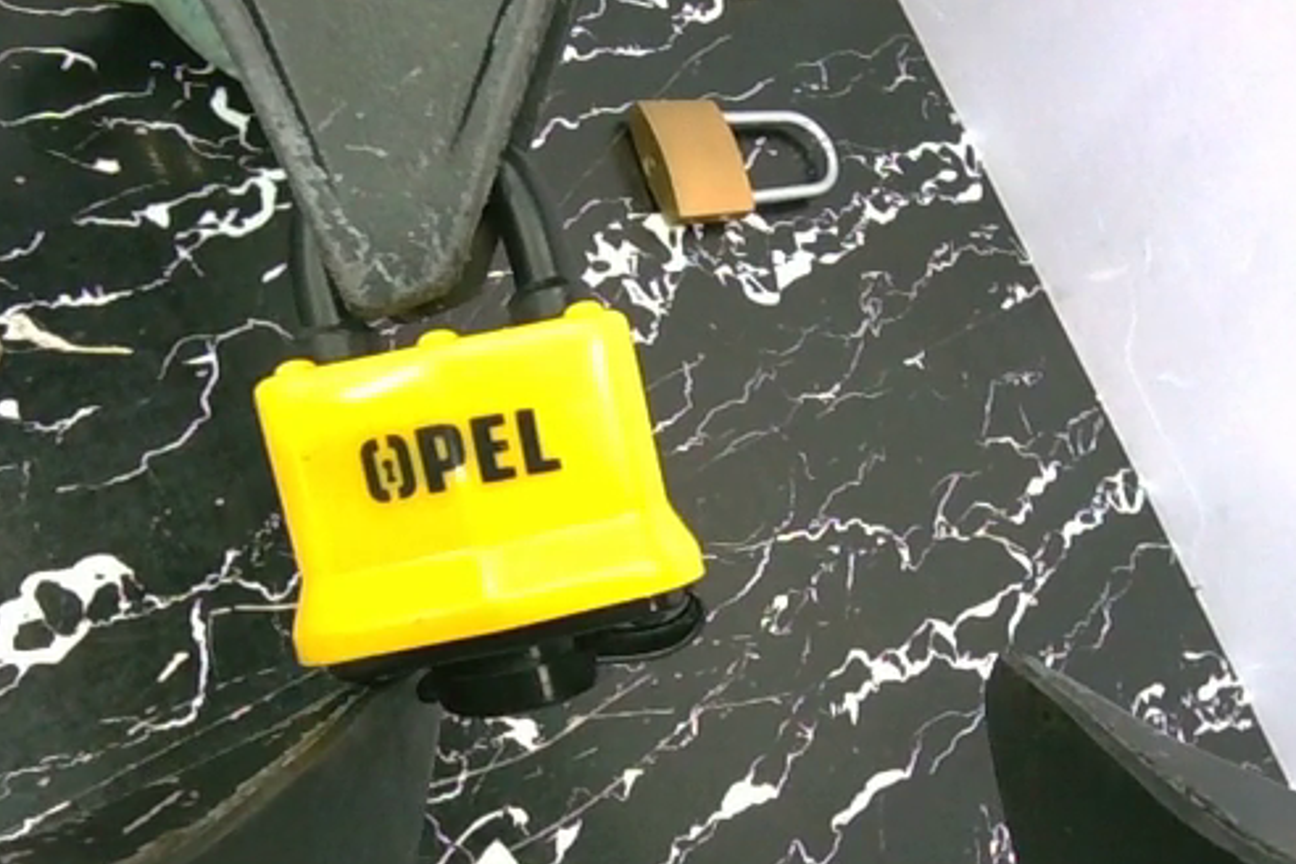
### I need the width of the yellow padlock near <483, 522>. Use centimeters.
about 4.3cm

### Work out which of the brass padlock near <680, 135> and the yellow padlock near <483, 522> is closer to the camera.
the yellow padlock

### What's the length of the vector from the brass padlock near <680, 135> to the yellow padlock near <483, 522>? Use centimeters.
about 38.6cm

